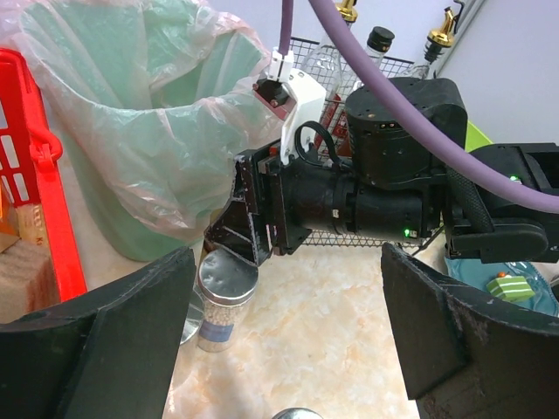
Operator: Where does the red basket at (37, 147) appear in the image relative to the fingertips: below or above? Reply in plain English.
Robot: The red basket at (37, 147) appears above the fingertips in the image.
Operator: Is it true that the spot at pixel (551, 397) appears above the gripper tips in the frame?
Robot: No.
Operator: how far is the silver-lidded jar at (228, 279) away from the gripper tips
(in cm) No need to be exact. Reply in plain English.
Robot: I estimate 18 centimeters.
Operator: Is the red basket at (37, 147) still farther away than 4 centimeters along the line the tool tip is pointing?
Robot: Yes
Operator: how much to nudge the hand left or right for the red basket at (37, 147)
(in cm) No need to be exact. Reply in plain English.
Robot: I'd say 18 centimeters to the left.
